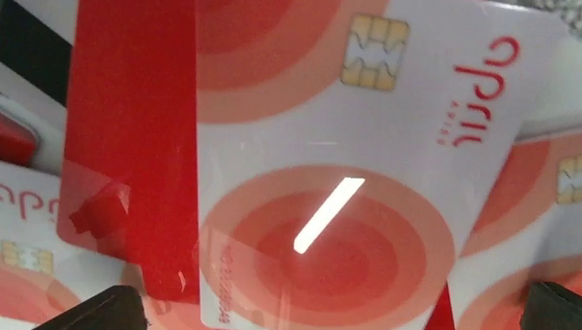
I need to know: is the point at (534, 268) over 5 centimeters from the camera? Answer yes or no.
Yes
